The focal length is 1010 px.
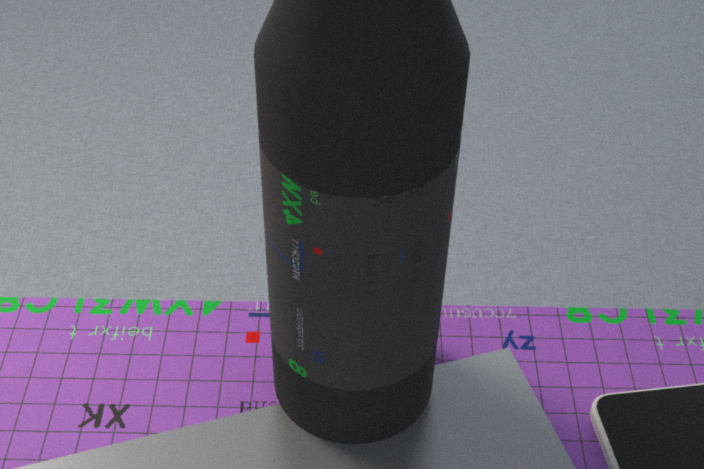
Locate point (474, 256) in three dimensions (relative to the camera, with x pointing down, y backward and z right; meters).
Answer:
(0.041, -1.866, 0.226)

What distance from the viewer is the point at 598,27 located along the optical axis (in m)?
2.437

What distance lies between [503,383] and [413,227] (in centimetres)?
14.4

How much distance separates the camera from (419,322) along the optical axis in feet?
1.353

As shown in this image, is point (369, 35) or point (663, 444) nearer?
point (369, 35)

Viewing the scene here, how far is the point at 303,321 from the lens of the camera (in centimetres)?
40.7

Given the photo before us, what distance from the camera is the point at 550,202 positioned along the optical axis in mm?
1978

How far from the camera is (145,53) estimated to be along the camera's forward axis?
2328 millimetres

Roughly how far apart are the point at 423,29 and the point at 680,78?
2.112m

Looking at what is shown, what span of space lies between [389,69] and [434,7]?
0.026 metres

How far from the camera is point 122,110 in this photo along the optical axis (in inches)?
85.46

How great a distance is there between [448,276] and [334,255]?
4.818 feet

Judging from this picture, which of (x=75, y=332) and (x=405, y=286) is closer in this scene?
(x=405, y=286)

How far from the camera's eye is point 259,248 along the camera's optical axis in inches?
73.77

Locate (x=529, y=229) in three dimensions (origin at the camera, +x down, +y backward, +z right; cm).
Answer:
(-0.9, -192.1, 33.8)

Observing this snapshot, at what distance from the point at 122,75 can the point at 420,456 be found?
1948 mm

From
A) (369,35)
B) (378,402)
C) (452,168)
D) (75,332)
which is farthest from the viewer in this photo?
(75,332)

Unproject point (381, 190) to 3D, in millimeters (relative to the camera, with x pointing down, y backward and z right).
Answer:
(-15, -350, 10)

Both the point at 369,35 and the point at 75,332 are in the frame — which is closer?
the point at 369,35

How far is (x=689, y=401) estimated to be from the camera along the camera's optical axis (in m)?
0.466

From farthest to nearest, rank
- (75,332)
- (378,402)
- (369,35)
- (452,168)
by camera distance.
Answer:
1. (75,332)
2. (378,402)
3. (452,168)
4. (369,35)

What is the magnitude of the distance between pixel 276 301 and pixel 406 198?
8.9 centimetres

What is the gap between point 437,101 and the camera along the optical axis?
1.097ft
